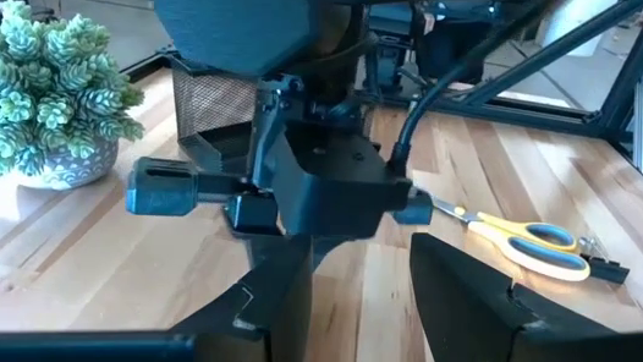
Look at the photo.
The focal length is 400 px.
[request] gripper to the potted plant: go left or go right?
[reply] left
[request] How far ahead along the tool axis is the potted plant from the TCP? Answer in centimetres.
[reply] 19.5
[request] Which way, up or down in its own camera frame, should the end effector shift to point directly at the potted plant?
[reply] up
